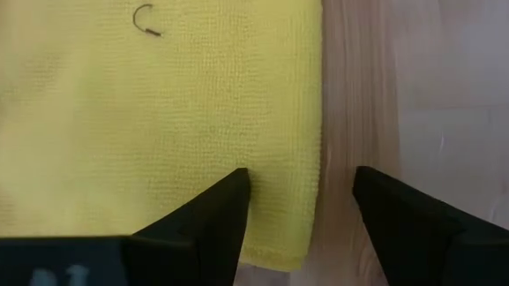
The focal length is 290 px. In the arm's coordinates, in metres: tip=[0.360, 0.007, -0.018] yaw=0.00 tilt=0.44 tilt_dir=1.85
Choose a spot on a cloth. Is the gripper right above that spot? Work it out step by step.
Cloth: pixel (134, 112)
Where the gripper would land: (301, 179)
Error right in the picture ≈ -0.062 m
Error up in the picture ≈ 0.026 m
Picture right, in the arm's axes = (cos(yaw), sin(yaw)) = (cos(0.00), sin(0.00)) = (1.000, 0.000)
Picture up, in the arm's axes = (-sin(yaw), cos(yaw)) = (0.000, 1.000)
Move = error right × picture right + error up × picture up = -0.062 × (1.000, 0.000) + 0.026 × (0.000, 1.000) = (-0.062, 0.026) m
Target = tip + move = (0.360, 0.007) + (-0.062, 0.026) = (0.298, 0.033) m
Distance to move = √((-0.062)² + 0.026²) = 0.067 m
Lined up (within 0.02 m)? 0.067 ≥ 0.02, so no
